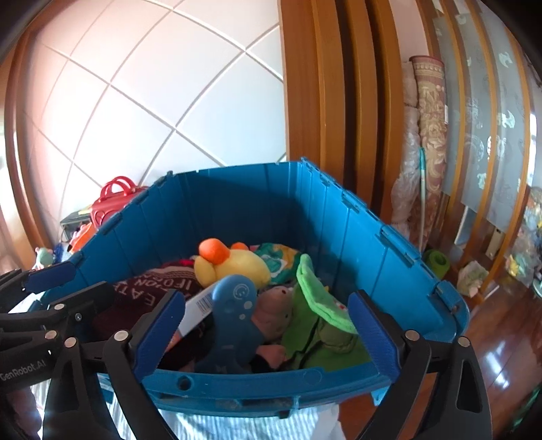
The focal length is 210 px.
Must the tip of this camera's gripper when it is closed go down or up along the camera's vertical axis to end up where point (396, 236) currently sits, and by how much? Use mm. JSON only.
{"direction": "up", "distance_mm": 31}

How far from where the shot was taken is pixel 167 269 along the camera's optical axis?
0.286 metres

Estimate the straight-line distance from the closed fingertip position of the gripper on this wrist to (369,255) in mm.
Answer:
159

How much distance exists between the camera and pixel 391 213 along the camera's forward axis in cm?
83.7

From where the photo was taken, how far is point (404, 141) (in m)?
0.688

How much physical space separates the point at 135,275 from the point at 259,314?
225mm

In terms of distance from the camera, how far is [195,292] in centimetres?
26.2

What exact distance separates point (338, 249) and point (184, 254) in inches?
16.25

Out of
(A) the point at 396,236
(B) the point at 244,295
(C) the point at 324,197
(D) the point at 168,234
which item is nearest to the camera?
(A) the point at 396,236

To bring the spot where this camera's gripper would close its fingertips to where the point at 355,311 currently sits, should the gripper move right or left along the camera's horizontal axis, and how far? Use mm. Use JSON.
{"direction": "right", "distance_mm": 47}

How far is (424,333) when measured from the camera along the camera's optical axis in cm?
12.1

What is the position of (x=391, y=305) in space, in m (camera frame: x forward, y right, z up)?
(0.180, 0.130, -0.077)

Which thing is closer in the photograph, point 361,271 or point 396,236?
point 396,236

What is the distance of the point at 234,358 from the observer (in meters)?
0.245

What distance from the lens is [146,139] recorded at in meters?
0.695

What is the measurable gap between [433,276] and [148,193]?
0.491 meters

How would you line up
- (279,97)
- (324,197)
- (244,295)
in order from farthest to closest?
1. (279,97)
2. (324,197)
3. (244,295)

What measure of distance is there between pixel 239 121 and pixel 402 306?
786 millimetres

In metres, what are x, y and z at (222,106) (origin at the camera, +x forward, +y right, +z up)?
(0.686, -0.168, 0.476)

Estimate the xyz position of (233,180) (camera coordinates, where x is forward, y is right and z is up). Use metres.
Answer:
(0.582, -0.095, 0.144)

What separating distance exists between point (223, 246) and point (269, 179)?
0.357 m

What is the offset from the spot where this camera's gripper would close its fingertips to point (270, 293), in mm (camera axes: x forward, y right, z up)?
(172, 5, -56)

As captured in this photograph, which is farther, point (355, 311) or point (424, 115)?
point (424, 115)

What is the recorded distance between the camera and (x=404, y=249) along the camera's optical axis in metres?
0.170

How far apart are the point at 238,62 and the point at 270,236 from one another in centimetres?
67.4

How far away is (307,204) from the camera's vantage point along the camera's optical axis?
0.505 meters

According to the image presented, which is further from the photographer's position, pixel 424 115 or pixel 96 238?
pixel 424 115
